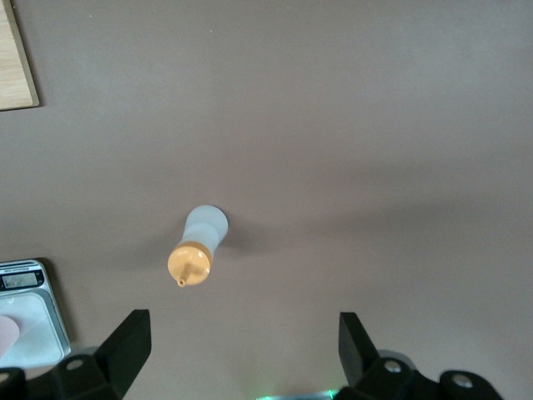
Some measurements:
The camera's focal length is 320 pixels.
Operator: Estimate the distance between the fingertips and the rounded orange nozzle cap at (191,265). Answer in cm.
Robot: 25.8 centimetres
